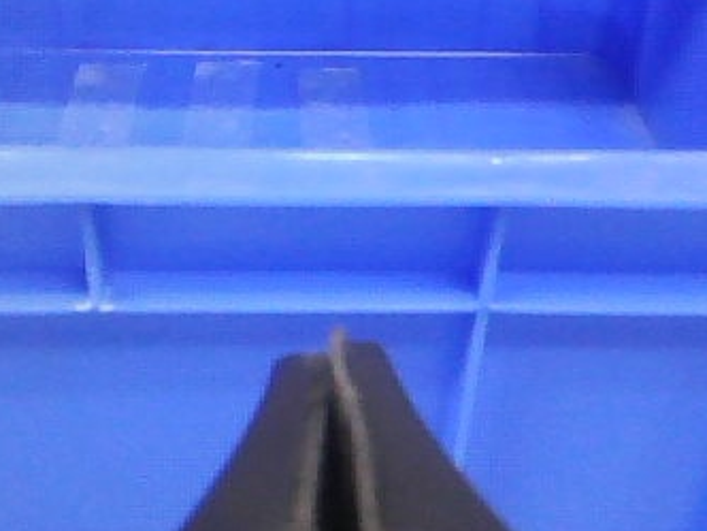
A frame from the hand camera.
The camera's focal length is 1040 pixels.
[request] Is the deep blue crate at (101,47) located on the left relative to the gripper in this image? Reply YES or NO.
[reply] YES.
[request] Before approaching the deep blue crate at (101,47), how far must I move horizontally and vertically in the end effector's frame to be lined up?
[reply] Left by 9.9 cm, down by 5.7 cm.
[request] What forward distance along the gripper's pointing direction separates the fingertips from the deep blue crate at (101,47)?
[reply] Around 36.7 cm.
